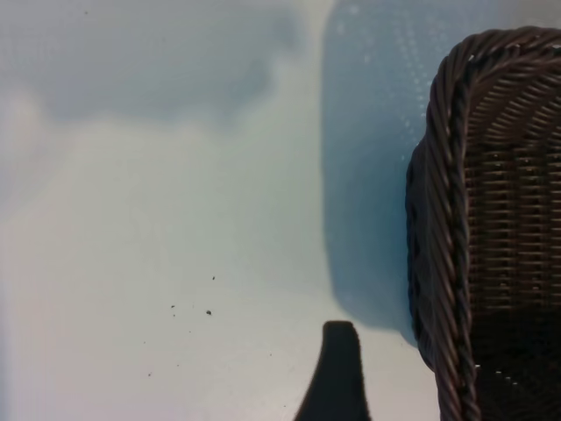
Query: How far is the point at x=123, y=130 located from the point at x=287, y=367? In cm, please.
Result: 16.8 centimetres
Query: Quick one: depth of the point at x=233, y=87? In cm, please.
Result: 26.4 centimetres
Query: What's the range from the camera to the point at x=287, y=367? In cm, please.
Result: 27.2 centimetres
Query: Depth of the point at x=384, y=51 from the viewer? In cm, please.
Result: 28.2 centimetres
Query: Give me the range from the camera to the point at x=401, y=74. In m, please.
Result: 0.284 metres
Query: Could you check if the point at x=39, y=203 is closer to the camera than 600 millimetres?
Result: Yes
